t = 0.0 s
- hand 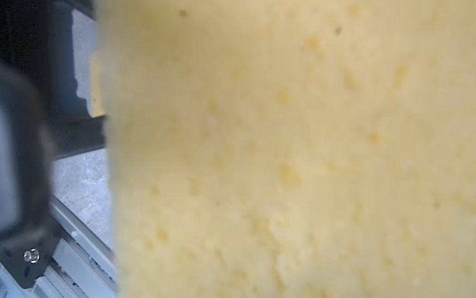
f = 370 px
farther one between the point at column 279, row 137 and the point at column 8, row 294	the point at column 8, row 294
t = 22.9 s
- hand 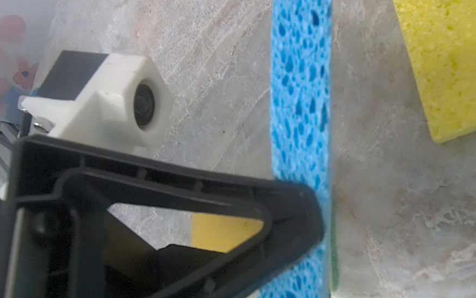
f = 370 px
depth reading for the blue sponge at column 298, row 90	9.9 cm
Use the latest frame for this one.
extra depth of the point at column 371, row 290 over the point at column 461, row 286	3.1 cm
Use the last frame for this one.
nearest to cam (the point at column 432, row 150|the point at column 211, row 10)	the point at column 432, row 150
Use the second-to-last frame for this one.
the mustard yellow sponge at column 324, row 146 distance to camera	5.6 cm
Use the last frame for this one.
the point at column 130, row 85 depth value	16.7 cm
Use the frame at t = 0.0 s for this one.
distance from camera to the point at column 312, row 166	5.7 cm
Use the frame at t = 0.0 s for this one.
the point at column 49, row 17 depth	13.2 cm
